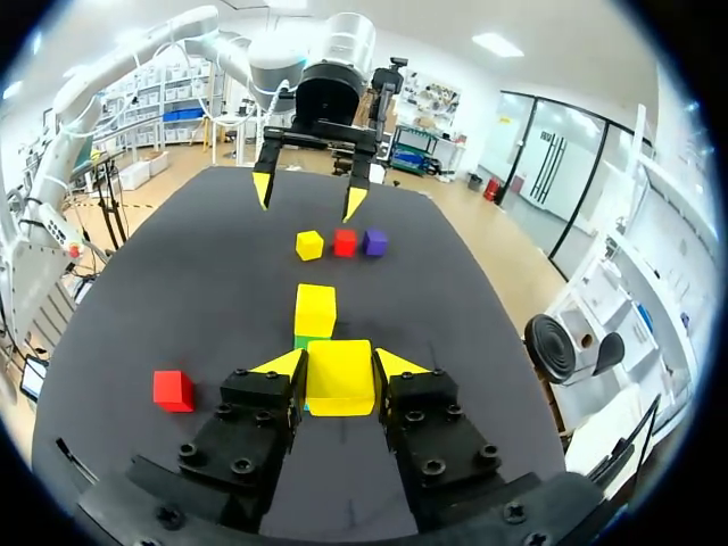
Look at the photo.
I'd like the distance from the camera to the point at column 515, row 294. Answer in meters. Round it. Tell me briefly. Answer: Approximately 1.8 m.
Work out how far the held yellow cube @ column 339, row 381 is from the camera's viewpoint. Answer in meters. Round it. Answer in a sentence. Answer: I'd say 0.1 m.
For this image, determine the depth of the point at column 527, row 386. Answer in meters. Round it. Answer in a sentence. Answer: I'd estimate 0.2 m.
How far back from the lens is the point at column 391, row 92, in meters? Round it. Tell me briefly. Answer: 1.9 m from the camera.
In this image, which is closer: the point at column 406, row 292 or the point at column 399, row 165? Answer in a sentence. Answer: The point at column 406, row 292 is nearer the lens.
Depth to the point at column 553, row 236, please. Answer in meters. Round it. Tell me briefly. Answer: 2.6 m.
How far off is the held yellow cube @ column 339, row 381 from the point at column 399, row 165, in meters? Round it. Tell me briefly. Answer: ~4.1 m
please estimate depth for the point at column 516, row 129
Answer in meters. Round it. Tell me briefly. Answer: Roughly 3.1 m from the viewpoint.
